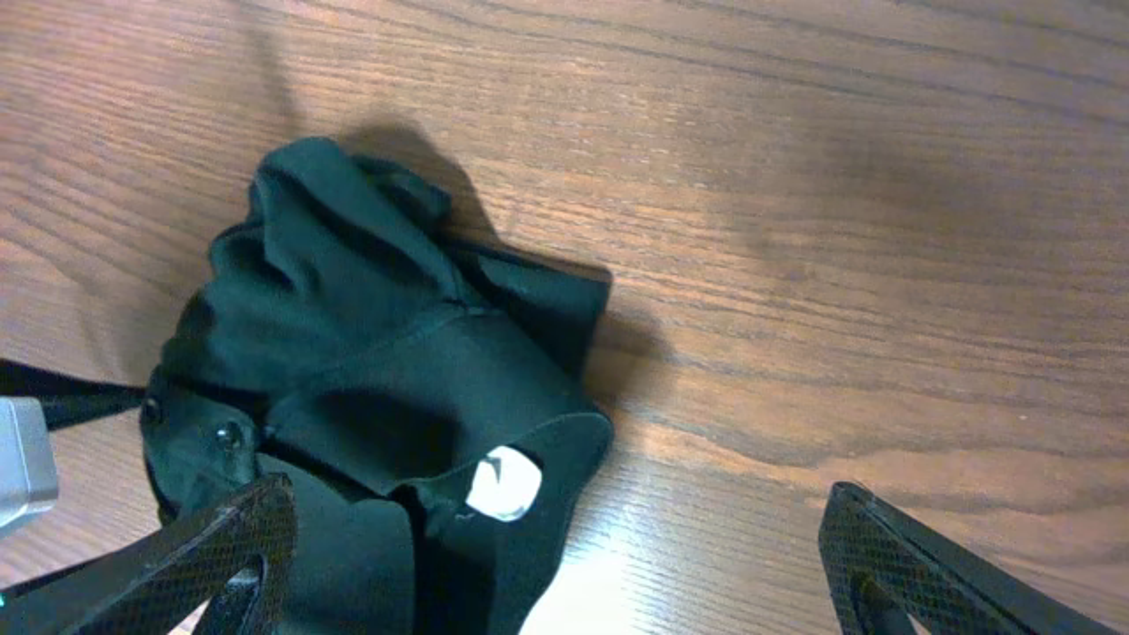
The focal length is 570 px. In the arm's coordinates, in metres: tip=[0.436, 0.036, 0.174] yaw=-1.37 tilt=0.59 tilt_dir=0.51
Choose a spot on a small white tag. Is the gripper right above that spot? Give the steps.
Small white tag: pixel (507, 475)
Where the gripper would land: (637, 436)
Error right in the image ≈ -0.057 m
Error up in the image ≈ -0.017 m
Image right, in the arm's axes = (cos(yaw), sin(yaw)) = (cos(-1.37), sin(-1.37)) = (0.199, -0.980)
Image up, in the arm's axes = (-sin(yaw), cos(yaw)) = (0.980, 0.199)
Move = error right × image right + error up × image up = -0.057 × (0.199, -0.980) + (-0.017) × (0.980, 0.199) = (-0.028, 0.052) m
New position = tip + move = (0.436, 0.036) + (-0.028, 0.052) = (0.408, 0.088) m
Length of the move = √((-0.028)² + 0.052²) = 0.059 m
Lined up (within 0.02 m)? 0.059 ≥ 0.02, so no
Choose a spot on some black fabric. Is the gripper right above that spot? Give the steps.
Black fabric: pixel (378, 344)
Where the gripper would land: (637, 436)
Error right in the image ≈ -0.120 m
Error up in the image ≈ 0.043 m
Image right, in the arm's axes = (cos(yaw), sin(yaw)) = (cos(-1.37), sin(-1.37)) = (0.199, -0.980)
Image up, in the arm's axes = (-sin(yaw), cos(yaw)) = (0.980, 0.199)
Move = error right × image right + error up × image up = -0.120 × (0.199, -0.980) + 0.043 × (0.980, 0.199) = (0.018, 0.126) m
New position = tip + move = (0.436, 0.036) + (0.018, 0.126) = (0.454, 0.162) m
Length of the move = √(0.018² + 0.126²) = 0.127 m
Lined up (within 0.02 m)? 0.127 ≥ 0.02, so no
